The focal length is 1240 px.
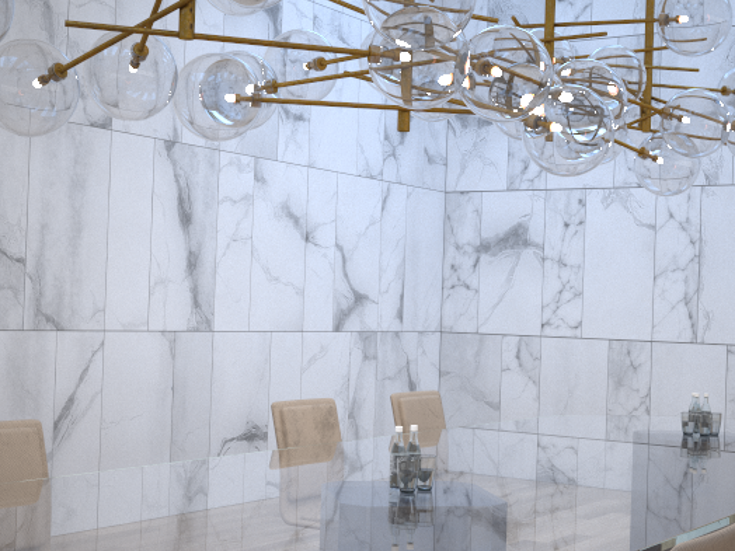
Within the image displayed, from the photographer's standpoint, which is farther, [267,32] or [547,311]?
[547,311]

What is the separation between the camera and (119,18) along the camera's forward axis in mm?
7880

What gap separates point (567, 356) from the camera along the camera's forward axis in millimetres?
10359

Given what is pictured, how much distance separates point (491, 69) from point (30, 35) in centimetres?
451

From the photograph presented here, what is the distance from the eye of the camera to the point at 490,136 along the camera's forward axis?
10871 millimetres

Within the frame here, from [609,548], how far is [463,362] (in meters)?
7.68

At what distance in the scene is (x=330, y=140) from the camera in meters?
9.70

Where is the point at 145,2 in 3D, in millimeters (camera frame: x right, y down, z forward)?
(-1417, -1747, 8059)

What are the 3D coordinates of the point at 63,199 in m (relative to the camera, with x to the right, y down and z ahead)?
(-1.81, -0.45, 7.53)

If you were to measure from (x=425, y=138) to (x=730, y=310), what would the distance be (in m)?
3.02

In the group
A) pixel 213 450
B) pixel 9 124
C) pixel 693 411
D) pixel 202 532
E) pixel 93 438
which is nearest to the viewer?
pixel 202 532

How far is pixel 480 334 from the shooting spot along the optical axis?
1085 centimetres

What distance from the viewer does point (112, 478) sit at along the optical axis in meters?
4.31

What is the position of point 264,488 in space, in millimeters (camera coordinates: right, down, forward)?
(-344, 714, 4171)

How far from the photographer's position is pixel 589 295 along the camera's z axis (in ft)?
33.7

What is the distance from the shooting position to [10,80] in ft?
11.6

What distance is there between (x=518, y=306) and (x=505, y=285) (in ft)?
0.72

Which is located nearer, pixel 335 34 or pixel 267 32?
pixel 267 32

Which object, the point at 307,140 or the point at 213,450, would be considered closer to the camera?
the point at 213,450

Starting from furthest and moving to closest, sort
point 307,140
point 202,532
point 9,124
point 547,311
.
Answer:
point 547,311 > point 307,140 > point 9,124 > point 202,532

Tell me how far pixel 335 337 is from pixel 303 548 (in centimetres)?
664

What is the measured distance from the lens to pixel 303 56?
179 inches

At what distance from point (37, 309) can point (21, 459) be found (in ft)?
9.62
